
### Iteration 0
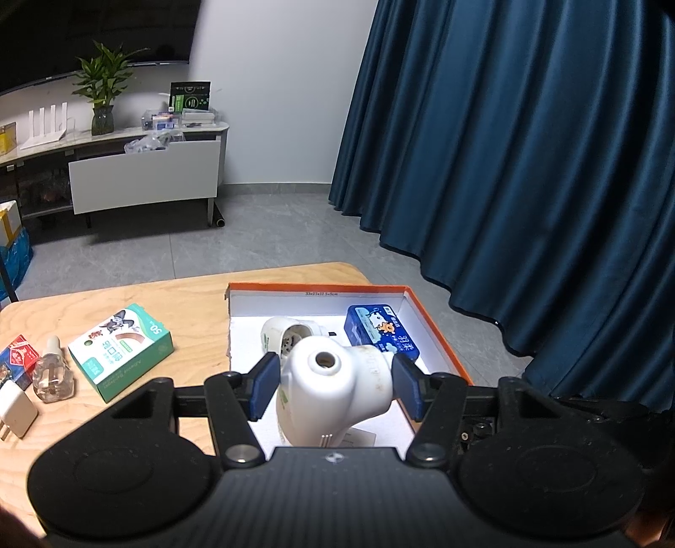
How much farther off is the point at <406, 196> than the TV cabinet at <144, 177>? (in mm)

406 millimeters

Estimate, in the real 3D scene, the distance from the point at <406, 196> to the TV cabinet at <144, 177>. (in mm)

1110 millimeters

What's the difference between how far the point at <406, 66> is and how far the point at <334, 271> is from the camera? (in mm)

650 millimeters

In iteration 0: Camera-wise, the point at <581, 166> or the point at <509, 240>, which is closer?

the point at <581, 166>

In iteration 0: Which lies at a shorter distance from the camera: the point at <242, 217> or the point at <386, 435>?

the point at <386, 435>


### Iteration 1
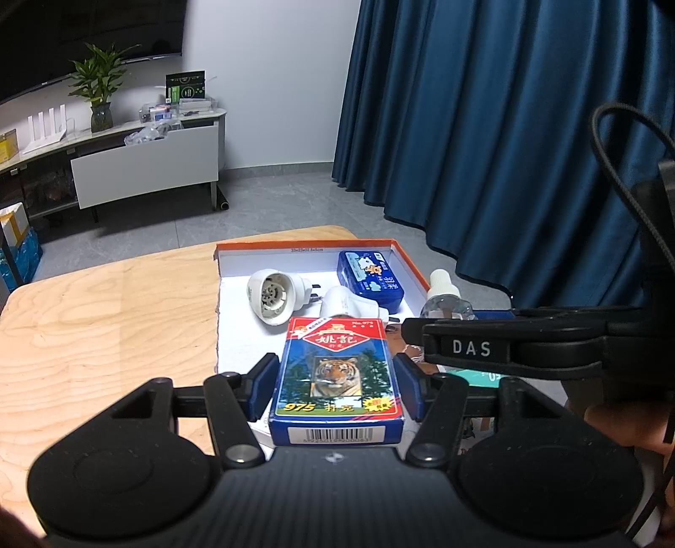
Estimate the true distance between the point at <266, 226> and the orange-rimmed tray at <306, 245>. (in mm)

979 millimeters

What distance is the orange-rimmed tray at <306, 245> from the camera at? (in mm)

385 millimeters

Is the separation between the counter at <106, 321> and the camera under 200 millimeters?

no

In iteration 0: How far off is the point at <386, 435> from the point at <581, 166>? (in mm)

982 millimeters

